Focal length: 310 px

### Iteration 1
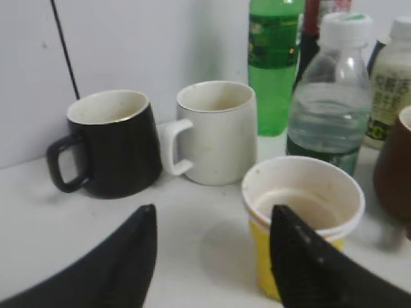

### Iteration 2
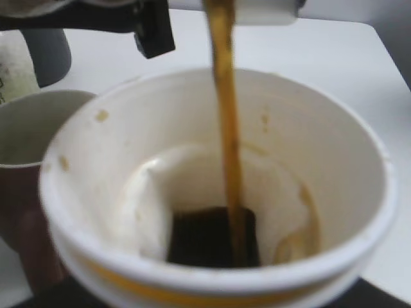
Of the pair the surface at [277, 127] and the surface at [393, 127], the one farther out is the surface at [393, 127].
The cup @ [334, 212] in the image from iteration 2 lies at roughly 0.08 meters from the camera.
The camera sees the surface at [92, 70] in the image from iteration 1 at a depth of 0.39 meters.
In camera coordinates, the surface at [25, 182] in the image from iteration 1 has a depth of 0.35 meters.
